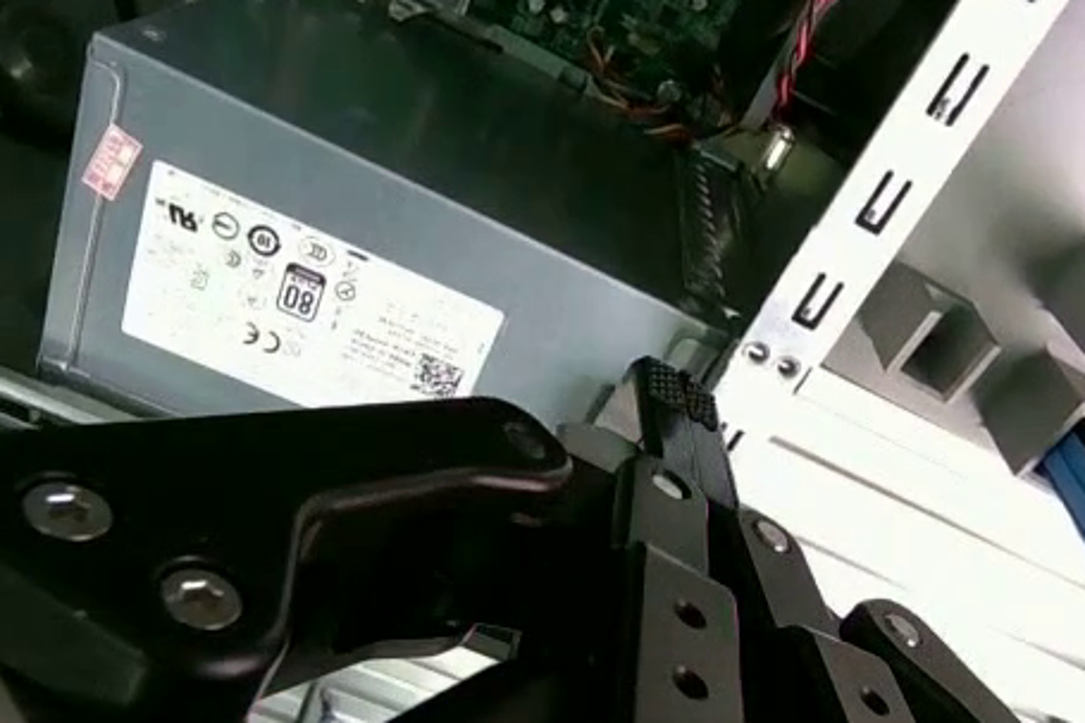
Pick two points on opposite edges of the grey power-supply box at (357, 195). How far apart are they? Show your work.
Actual span ≈ 15.1 cm
Opposite edges: (67, 188), (682, 204)
Span in pixels = √((682 - 67)² + (204 - 188)²) = 615 px
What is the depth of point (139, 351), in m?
0.214
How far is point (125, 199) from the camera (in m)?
0.195
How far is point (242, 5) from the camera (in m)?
0.227
